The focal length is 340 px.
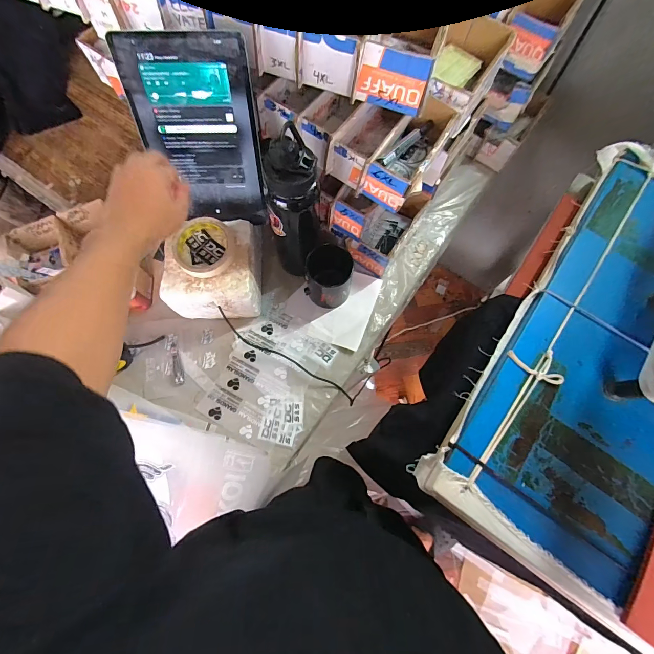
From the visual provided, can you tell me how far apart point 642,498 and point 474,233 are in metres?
1.088

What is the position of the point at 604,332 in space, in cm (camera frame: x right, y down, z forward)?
(35.7, 0.7, 43.8)

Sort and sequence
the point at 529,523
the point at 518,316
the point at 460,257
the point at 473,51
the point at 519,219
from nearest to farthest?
1. the point at 529,523
2. the point at 518,316
3. the point at 473,51
4. the point at 519,219
5. the point at 460,257

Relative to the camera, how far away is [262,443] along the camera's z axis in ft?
1.839

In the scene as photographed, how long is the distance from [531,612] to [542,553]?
1129mm

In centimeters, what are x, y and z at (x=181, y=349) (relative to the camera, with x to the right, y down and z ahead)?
(-26.1, 4.1, 60.9)

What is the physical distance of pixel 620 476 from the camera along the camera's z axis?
39.2 centimetres

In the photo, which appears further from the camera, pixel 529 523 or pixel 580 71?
pixel 580 71

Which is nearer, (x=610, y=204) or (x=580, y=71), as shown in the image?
(x=610, y=204)

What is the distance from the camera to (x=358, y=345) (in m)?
0.611

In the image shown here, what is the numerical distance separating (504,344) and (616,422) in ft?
0.503

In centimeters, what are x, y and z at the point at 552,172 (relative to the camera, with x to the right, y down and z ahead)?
(58.3, -39.9, 87.9)

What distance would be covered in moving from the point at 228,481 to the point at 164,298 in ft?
0.956

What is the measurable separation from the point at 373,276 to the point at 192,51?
424 millimetres

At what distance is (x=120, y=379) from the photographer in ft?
1.918

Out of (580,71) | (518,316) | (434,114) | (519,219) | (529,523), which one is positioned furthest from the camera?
(519,219)

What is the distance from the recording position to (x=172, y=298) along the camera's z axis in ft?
1.741

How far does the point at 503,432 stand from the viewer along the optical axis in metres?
0.399

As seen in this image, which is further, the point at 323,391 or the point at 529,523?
the point at 323,391

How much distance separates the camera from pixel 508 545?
36.7 centimetres

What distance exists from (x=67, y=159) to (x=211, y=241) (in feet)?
1.635

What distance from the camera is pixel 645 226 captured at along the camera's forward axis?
1.610 feet

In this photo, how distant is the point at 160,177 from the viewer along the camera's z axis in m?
0.424
